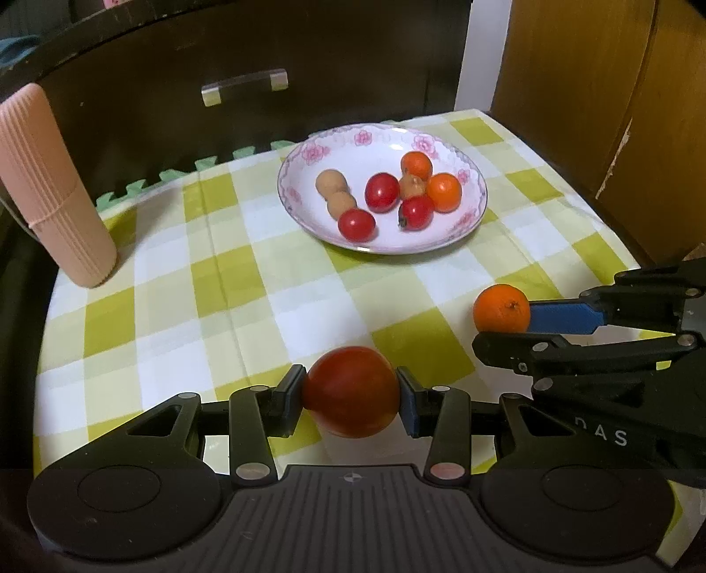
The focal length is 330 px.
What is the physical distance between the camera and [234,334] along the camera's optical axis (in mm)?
222

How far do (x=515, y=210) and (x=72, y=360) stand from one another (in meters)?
0.435

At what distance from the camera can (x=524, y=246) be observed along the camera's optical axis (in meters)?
0.274

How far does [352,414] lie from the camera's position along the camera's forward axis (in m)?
0.121

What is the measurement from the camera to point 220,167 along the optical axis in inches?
12.84

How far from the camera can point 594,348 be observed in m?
0.095

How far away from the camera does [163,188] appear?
30.9 cm

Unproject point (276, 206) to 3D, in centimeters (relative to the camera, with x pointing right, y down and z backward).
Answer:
(-7.1, -8.6, -29.5)

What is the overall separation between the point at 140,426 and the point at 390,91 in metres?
0.417

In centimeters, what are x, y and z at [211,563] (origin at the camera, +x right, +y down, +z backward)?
(-2.1, 4.0, -3.4)

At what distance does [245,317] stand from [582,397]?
21.2cm

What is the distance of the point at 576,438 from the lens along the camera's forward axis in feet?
0.204

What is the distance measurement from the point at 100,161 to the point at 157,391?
0.286m

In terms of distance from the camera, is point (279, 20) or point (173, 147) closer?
point (279, 20)

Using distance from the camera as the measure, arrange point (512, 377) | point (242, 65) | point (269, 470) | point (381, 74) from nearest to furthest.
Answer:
point (269, 470), point (512, 377), point (242, 65), point (381, 74)

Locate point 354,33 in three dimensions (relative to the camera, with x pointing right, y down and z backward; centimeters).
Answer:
(0.2, -28.9, -27.5)

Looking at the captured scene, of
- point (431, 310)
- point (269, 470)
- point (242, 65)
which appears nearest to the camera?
point (269, 470)

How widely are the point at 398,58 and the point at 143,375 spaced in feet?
1.361

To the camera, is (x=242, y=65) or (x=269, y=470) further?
(x=242, y=65)

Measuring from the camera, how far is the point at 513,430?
0.239 feet

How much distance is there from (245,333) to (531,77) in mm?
929

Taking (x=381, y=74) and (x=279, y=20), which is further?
(x=381, y=74)

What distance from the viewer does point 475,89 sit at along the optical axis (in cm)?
79.0
